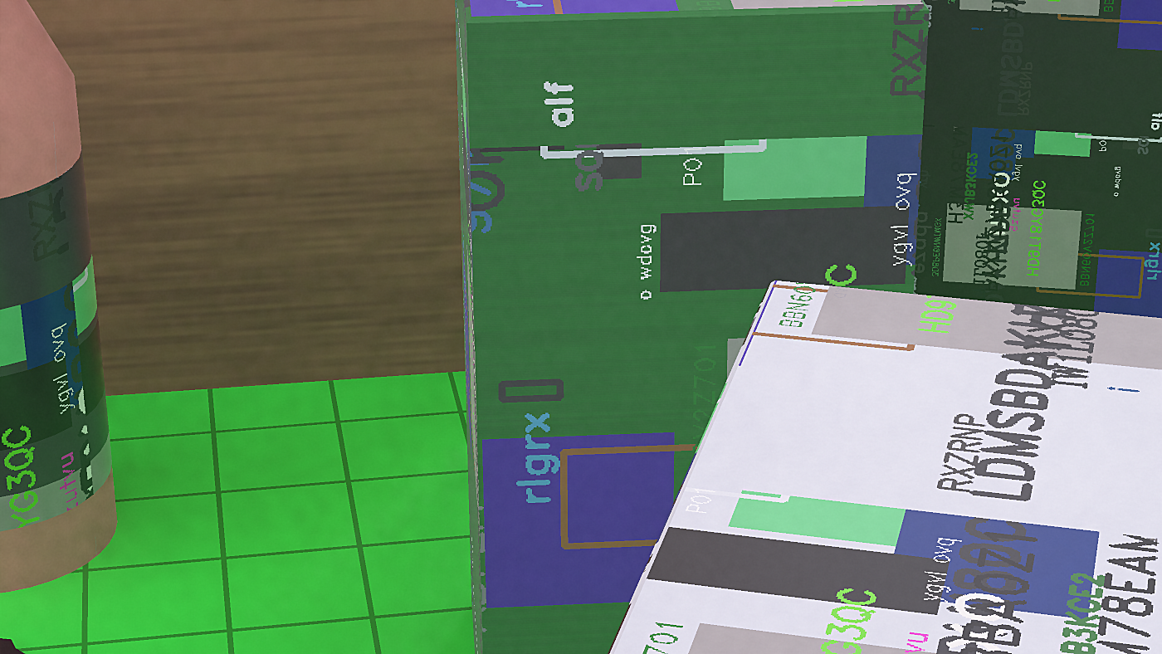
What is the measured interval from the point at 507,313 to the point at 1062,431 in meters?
0.170

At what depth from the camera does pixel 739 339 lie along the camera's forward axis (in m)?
0.416

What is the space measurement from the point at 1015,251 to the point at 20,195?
0.226 m

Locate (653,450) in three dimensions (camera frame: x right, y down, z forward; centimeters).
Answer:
(1.2, 2.0, 42.3)

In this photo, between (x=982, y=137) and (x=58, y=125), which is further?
(x=982, y=137)

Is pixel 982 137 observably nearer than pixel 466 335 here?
No

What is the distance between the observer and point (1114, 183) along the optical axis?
0.581m

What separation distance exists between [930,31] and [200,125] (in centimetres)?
17.1

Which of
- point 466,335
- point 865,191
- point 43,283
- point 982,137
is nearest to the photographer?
point 865,191

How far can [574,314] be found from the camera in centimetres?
41.2

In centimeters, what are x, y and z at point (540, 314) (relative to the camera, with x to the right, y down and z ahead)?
(-0.6, -0.2, 41.1)

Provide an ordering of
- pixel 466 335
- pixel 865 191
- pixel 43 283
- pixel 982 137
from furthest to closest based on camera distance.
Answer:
pixel 982 137
pixel 43 283
pixel 466 335
pixel 865 191

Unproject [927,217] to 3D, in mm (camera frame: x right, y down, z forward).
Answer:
(80, -25, 592)

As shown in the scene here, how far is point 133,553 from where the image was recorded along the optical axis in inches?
22.18

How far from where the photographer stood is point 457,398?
629mm

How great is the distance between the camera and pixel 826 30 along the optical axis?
15.50 inches

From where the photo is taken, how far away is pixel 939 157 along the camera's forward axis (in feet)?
1.920

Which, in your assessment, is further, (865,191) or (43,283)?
(43,283)

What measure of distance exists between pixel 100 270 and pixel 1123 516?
417mm

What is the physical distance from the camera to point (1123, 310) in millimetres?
594

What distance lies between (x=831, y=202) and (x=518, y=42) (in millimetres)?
56

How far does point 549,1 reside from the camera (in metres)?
0.396

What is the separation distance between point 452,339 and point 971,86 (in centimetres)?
14.6
